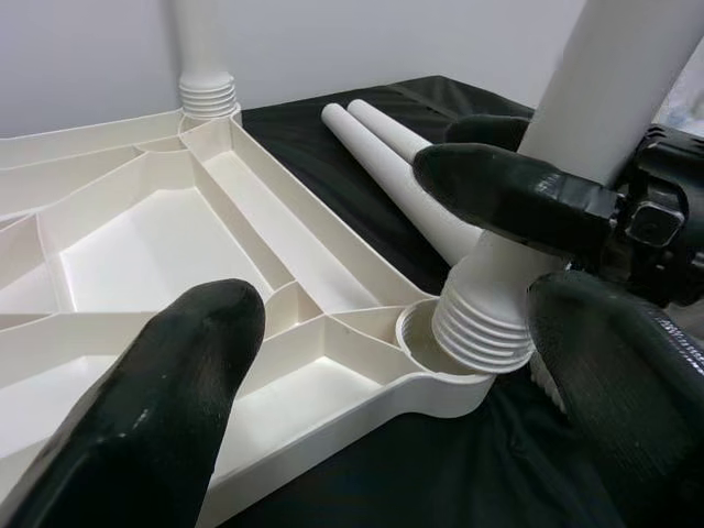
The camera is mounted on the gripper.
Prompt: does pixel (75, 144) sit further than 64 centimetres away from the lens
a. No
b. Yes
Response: a

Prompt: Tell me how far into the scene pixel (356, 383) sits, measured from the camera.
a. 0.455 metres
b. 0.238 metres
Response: b

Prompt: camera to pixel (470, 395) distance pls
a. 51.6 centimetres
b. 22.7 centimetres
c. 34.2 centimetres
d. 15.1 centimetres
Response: b

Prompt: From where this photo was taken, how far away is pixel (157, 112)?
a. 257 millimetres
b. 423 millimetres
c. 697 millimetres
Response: b

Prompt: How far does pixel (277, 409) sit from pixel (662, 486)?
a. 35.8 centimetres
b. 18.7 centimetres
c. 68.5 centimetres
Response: b

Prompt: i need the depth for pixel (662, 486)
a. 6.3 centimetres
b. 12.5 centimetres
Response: a

